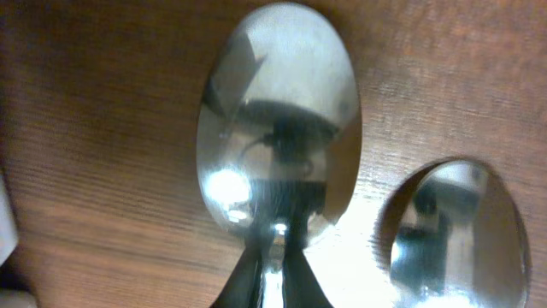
camera range to the spoon at <275, 128>:
7.7cm
d(the surface at <349, 70>, the surface at <190, 131>):
4.9cm
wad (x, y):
wad not visible
the surface at <302, 266> distance from lens:
7.2cm
